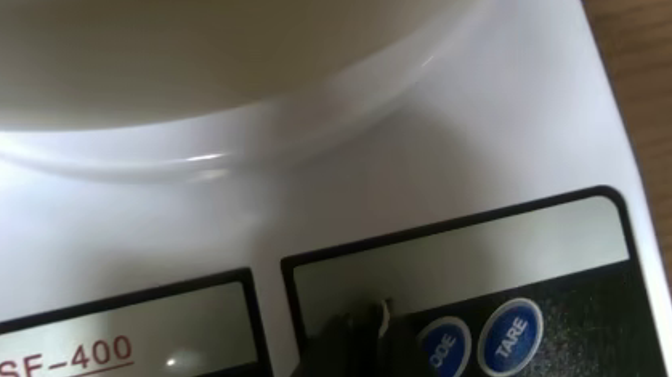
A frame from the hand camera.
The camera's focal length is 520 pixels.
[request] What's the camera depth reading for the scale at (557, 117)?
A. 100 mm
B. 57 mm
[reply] A
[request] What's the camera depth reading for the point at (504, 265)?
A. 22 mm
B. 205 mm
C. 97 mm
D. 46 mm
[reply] C
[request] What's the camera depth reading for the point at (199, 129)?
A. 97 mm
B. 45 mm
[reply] A
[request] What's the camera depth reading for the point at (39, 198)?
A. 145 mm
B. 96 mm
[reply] B
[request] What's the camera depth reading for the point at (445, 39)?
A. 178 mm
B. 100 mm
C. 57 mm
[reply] B
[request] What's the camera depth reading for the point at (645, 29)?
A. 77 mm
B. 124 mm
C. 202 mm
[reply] B
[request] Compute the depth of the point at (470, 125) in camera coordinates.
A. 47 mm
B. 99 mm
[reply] B
